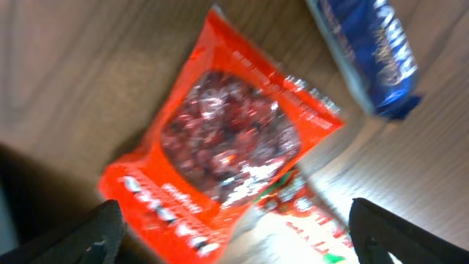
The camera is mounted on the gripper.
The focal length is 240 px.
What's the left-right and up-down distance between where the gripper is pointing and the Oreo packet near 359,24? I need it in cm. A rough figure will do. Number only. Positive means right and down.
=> [+7, -7]
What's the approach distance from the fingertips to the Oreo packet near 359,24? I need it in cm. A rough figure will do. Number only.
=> 7
